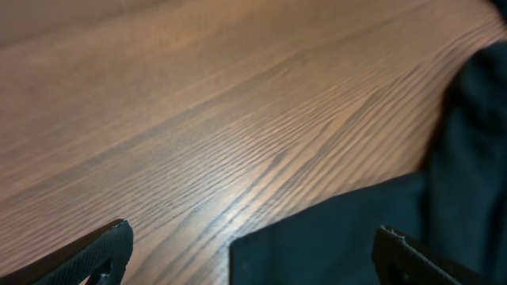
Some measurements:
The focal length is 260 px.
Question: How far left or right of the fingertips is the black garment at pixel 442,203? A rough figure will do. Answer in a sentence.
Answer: To be in line with the black garment at pixel 442,203, the fingertips should slide 18 cm right.

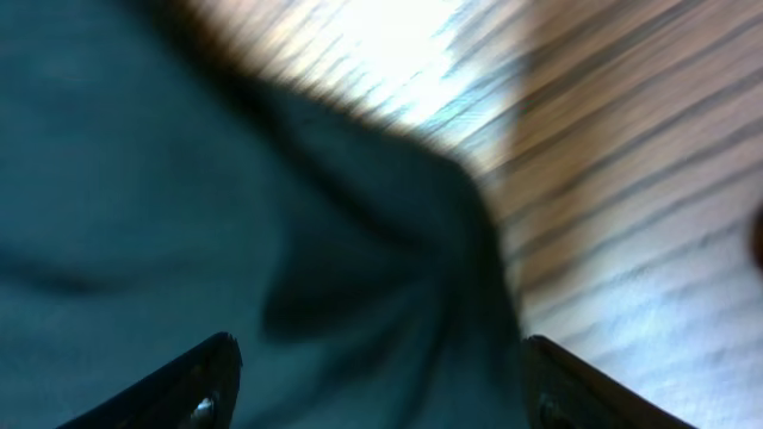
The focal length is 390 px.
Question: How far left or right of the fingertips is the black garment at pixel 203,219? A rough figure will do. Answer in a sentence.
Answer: To be in line with the black garment at pixel 203,219, the fingertips should slide 5 cm left.

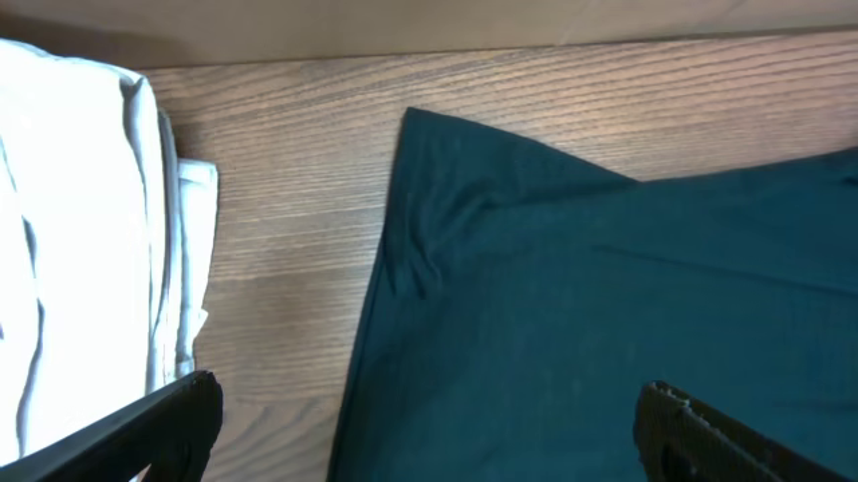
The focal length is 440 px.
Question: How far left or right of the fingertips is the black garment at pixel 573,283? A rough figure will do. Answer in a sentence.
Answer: To be in line with the black garment at pixel 573,283, the fingertips should slide 11 cm right.

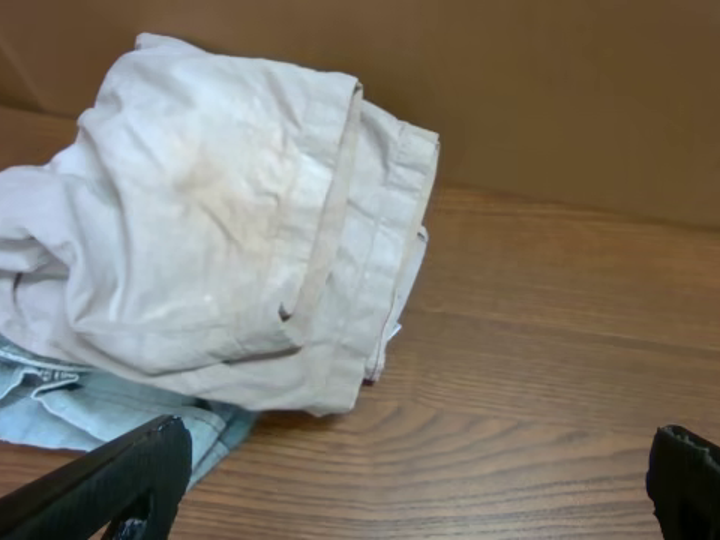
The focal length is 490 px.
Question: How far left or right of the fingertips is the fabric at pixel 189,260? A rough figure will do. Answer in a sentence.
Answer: To be in line with the fabric at pixel 189,260, the fingertips should slide 15 cm left.

